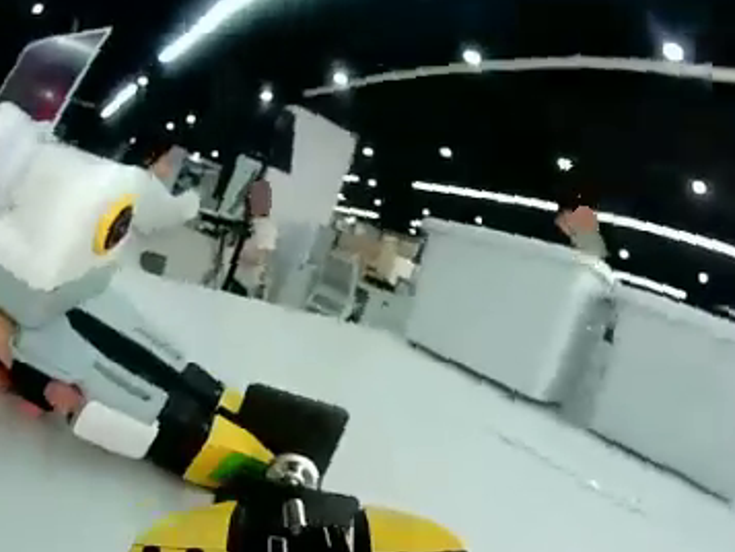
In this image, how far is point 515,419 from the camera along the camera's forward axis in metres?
0.572

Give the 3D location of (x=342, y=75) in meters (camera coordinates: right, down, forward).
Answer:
(-0.190, -1.986, 3.978)

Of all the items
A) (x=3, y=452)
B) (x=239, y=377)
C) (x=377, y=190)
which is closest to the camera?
(x=3, y=452)

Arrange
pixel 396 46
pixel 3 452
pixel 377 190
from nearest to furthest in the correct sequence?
pixel 3 452
pixel 396 46
pixel 377 190

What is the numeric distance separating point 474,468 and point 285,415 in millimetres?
215

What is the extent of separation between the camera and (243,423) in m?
0.177

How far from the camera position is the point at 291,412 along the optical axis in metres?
0.183

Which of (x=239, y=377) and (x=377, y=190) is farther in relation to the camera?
(x=377, y=190)

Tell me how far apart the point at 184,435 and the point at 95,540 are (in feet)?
0.181

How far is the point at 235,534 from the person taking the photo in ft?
0.283

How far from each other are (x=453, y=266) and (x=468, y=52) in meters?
2.950

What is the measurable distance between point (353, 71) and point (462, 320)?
3.642 meters

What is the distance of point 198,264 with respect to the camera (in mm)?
1958

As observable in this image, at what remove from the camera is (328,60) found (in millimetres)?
3785

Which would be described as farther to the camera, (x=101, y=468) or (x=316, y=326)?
(x=316, y=326)

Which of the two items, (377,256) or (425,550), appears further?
(377,256)

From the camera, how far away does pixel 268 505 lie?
0.134m

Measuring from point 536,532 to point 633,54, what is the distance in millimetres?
3264

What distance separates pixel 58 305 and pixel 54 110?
68.1 centimetres

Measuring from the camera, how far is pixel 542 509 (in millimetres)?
277

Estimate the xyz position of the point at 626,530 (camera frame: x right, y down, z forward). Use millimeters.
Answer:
(230, 206, 274)

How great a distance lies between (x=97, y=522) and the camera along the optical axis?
0.375ft

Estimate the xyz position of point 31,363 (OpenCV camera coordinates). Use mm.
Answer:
(-117, 30, 117)
